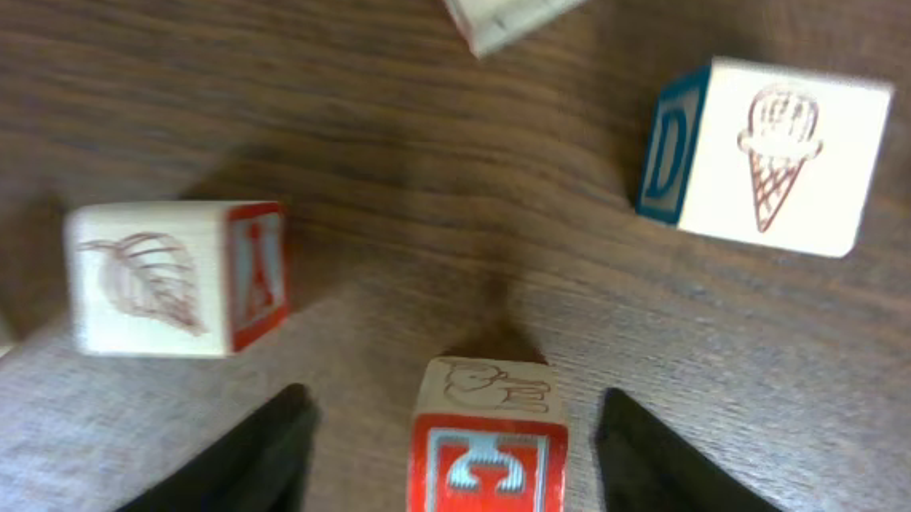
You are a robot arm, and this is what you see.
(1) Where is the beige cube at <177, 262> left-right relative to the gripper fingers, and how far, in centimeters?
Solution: 5.2 cm to the left
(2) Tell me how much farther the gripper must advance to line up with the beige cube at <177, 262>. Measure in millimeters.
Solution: 14 mm
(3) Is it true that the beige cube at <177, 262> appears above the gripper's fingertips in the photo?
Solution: yes
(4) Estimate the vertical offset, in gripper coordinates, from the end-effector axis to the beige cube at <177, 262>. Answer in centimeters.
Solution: 2.3 cm up
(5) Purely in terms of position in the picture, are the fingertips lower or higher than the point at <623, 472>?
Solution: higher
